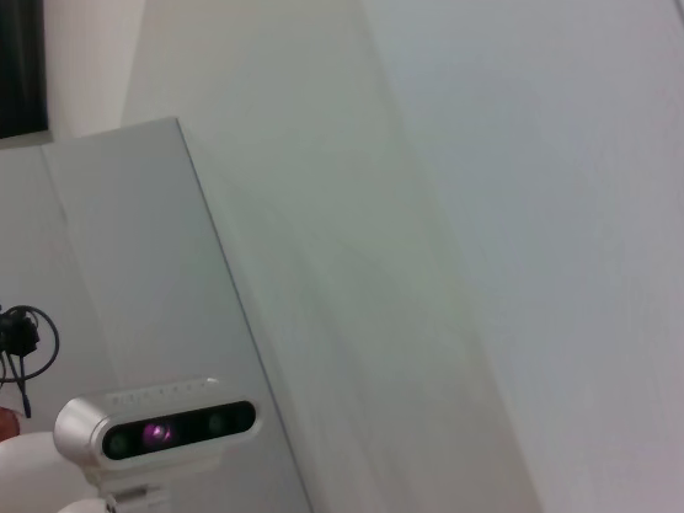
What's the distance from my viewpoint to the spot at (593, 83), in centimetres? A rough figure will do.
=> Roughly 54 centimetres.
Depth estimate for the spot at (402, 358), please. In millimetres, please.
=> Roughly 1036 millimetres.
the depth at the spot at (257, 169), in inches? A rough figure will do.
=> Roughly 51 inches.
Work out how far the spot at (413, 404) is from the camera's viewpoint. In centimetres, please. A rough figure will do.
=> Roughly 104 centimetres.
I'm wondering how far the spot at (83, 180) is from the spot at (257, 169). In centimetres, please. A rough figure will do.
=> Roughly 46 centimetres.
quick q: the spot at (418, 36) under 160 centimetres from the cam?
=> Yes.
